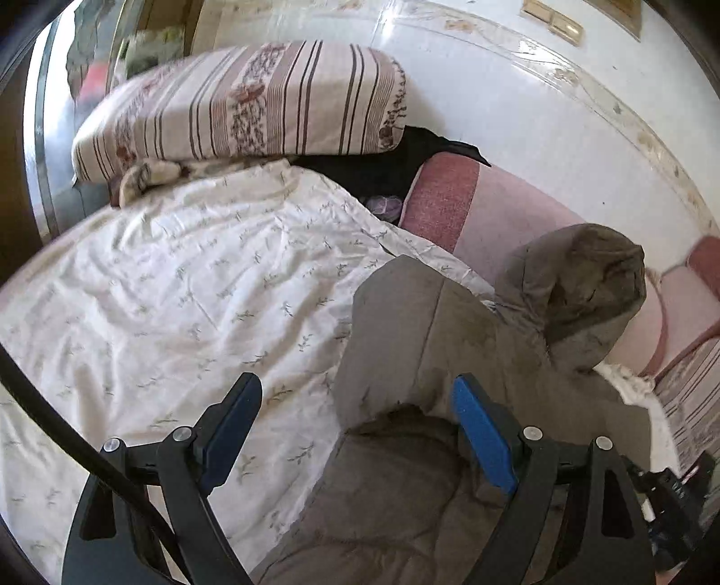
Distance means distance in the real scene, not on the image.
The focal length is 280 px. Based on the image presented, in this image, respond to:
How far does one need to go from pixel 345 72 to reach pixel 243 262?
0.36 meters

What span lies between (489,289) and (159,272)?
0.51 m

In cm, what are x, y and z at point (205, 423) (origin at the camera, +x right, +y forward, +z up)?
(-4.8, 7.2, -3.9)

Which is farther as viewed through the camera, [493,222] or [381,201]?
[381,201]

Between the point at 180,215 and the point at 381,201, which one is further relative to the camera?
the point at 381,201

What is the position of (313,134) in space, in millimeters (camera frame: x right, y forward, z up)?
(-76, 411, 286)

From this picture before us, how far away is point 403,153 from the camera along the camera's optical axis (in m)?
0.50

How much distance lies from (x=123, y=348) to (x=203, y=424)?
0.756ft

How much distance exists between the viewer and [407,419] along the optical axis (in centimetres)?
20.3

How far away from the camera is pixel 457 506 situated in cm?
16.6

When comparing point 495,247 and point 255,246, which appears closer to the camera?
point 255,246

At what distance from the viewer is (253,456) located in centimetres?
18.5

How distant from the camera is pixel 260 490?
0.546ft

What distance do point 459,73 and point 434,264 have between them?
20.67 inches

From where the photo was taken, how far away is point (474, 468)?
18.5 cm

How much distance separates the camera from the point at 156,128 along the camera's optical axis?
34.0 centimetres

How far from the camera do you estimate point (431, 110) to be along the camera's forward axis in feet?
1.86

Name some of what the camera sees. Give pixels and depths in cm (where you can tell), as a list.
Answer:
- grey-brown hooded puffer jacket (427,337)
- striped pillow (252,103): 35.3 cm
- white sheet (180,292): 28.0 cm
- pink headboard (477,207): 43.2 cm
